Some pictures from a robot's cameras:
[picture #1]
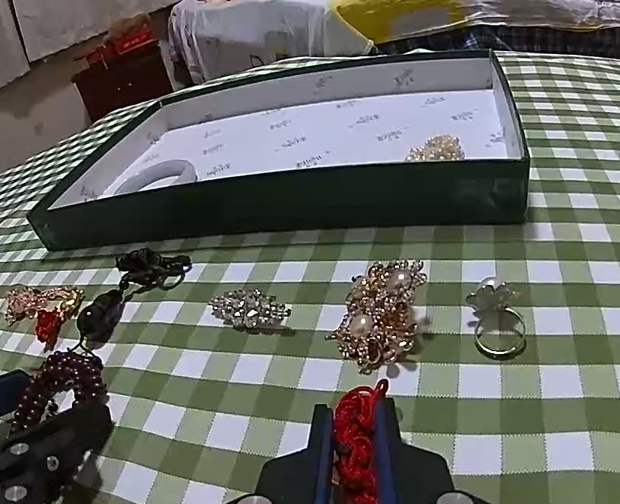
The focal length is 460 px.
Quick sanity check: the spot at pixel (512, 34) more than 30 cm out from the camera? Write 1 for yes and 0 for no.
1
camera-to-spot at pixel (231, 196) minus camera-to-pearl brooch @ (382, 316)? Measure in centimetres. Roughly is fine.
7 cm
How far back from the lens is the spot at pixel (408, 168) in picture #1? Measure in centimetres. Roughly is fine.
20 cm
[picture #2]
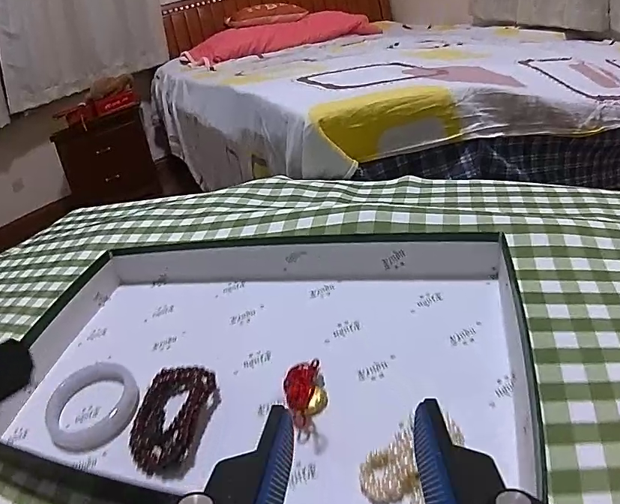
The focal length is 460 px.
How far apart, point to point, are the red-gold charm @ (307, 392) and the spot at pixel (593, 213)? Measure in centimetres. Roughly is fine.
36 cm
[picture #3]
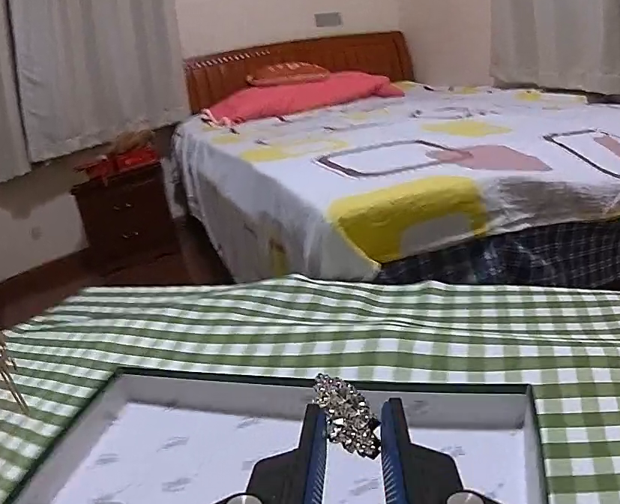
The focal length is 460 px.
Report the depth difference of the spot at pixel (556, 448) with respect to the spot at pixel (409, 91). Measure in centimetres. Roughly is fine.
-215 cm
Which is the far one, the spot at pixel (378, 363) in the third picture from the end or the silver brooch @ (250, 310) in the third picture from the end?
The silver brooch @ (250, 310) in the third picture from the end
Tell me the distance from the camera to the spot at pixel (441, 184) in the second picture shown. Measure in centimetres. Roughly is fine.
52 cm
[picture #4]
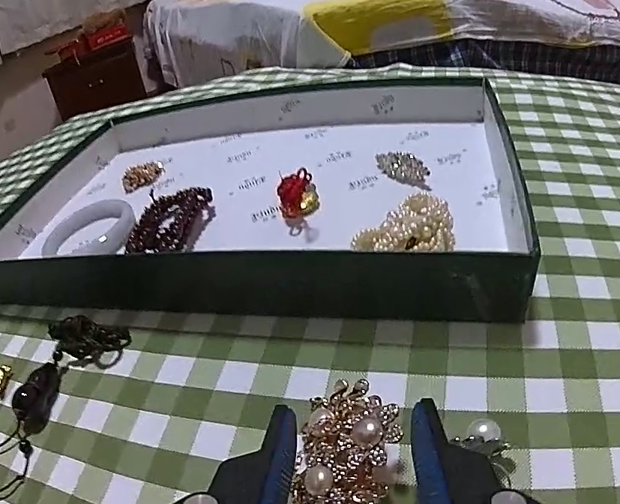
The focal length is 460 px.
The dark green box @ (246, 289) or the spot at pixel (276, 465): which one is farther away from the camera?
The dark green box @ (246, 289)
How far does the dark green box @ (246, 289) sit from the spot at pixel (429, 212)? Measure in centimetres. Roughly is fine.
9 cm
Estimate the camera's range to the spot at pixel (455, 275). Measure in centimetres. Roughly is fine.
16 cm
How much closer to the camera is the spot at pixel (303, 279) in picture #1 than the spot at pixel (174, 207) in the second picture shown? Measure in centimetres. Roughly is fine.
32 cm
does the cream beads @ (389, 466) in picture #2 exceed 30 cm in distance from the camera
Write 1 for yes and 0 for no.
0
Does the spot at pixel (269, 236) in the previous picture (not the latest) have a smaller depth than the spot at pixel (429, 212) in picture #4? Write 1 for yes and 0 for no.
0
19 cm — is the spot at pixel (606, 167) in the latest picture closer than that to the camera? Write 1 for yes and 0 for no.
0
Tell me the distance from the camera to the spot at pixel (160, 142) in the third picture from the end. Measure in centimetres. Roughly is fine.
240 cm
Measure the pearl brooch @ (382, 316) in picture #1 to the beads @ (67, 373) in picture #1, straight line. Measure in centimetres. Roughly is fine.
13 cm
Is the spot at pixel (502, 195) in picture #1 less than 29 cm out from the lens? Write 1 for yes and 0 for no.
1
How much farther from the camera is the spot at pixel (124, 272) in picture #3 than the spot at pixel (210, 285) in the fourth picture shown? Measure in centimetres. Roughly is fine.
194 cm
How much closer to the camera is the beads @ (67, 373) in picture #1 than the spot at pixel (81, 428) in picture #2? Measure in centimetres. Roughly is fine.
7 cm
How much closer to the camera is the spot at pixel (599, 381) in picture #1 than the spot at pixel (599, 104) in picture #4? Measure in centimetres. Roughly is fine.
20 cm
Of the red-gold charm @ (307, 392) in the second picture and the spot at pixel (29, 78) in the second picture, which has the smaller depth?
The red-gold charm @ (307, 392) in the second picture
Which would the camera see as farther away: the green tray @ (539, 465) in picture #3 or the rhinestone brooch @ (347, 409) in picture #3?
The green tray
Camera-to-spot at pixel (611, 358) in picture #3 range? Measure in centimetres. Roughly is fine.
30 cm
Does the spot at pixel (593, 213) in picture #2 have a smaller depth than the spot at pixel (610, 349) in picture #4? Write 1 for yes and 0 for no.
0
